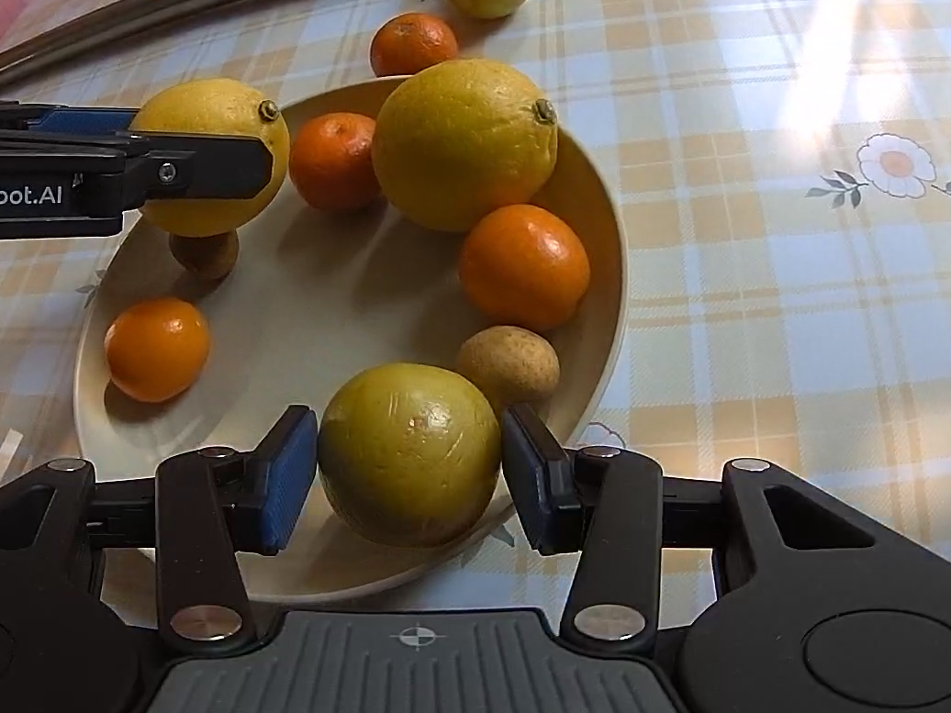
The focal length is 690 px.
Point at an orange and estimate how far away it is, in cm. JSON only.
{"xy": [524, 268], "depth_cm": 18.7}
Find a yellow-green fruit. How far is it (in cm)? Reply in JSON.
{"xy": [407, 438], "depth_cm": 12.1}
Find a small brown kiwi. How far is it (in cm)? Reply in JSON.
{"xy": [208, 260], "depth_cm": 24.7}
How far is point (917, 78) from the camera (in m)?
0.210
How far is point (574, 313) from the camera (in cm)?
18.9
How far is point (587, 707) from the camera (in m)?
0.047
